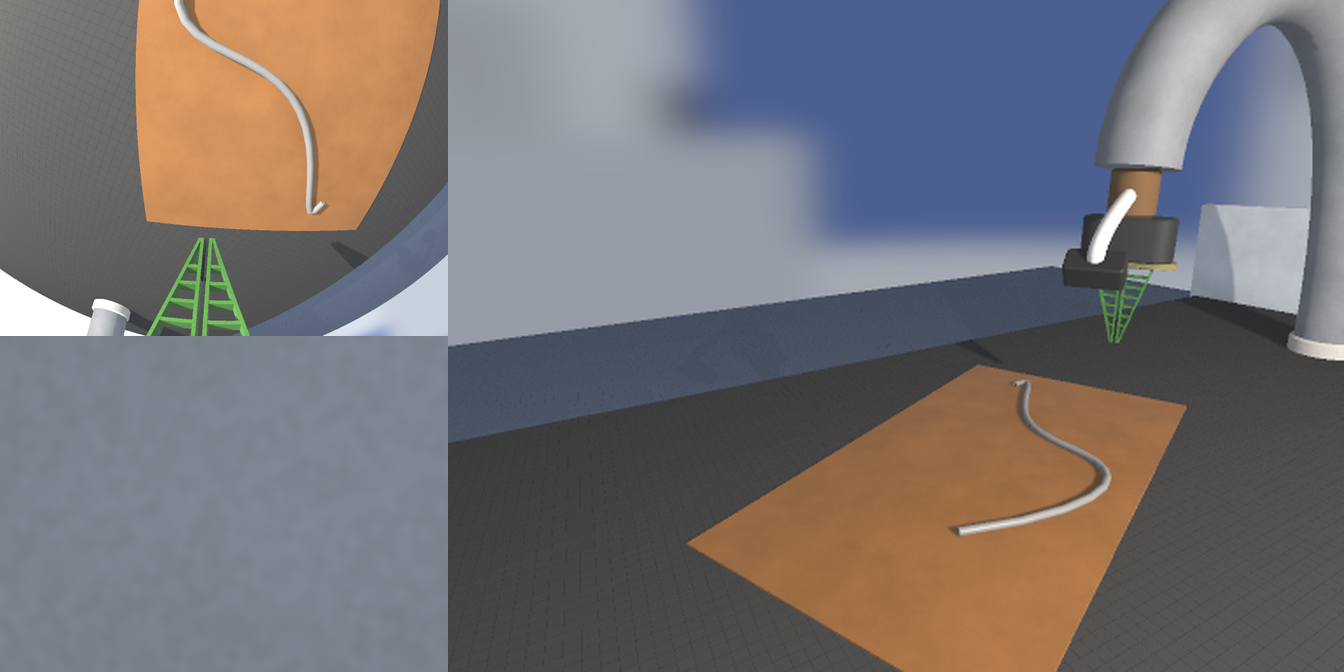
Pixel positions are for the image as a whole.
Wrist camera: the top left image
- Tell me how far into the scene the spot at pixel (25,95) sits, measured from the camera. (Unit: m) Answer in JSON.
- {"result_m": 0.155}
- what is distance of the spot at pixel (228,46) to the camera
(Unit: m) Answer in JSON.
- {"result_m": 0.148}
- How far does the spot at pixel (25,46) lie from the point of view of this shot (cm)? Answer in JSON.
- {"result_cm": 12.9}
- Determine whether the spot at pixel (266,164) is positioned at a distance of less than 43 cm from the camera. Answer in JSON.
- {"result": true}
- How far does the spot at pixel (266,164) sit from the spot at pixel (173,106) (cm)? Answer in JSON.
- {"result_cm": 9.6}
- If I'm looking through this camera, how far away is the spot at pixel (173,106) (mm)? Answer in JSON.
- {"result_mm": 172}
